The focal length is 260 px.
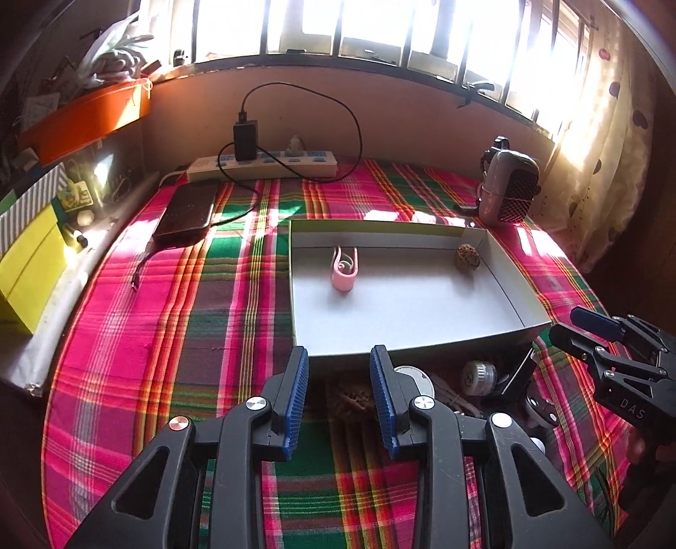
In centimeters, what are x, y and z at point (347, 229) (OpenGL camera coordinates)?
(1.0, 5.8, -25.8)

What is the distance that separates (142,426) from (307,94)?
543 mm

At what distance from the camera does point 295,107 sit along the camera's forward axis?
1.341 ft

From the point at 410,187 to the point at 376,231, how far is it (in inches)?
8.73

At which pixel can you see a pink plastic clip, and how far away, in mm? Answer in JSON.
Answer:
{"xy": [344, 275], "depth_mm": 221}

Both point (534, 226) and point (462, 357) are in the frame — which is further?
point (534, 226)

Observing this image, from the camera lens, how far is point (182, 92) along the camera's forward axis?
1.067 ft

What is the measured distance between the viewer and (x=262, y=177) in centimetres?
38.6

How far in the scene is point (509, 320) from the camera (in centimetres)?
23.1

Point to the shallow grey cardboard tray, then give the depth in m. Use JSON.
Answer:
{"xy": [406, 353], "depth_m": 0.161}

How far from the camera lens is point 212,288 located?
0.22 metres

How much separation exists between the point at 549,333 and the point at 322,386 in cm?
17.6

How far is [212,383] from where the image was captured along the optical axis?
160 mm

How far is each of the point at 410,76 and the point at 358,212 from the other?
0.35 metres

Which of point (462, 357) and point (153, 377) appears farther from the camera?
point (462, 357)

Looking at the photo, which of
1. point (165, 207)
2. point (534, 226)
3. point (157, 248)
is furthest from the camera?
point (534, 226)

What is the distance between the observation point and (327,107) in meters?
0.42

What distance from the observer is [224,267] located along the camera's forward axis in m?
0.24

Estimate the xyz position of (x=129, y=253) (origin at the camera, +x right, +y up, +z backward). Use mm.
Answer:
(-248, 40, -236)
